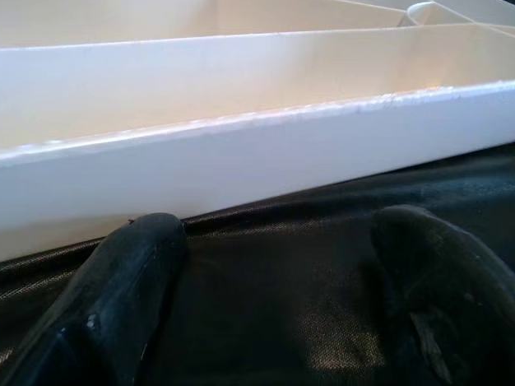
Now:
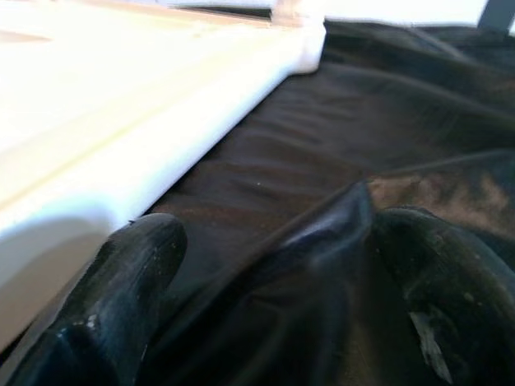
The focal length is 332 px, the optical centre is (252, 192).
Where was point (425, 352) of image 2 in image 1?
on the gripper
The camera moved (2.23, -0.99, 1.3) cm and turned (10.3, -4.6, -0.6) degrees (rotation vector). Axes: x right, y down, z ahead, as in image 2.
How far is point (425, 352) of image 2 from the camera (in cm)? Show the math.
Match in image 1: it moves with the camera, so can't triangulate
Depth by eye ≈ 7.9 cm
